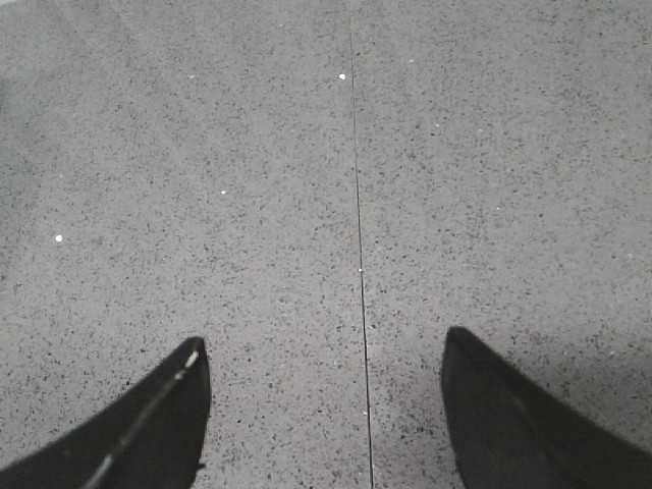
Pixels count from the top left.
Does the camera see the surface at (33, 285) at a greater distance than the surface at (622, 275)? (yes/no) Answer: Yes
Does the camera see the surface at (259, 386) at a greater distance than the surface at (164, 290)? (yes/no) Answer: No
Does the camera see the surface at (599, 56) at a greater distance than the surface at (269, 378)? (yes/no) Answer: Yes
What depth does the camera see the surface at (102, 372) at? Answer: About 358 millimetres
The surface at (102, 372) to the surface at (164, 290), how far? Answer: About 70 millimetres
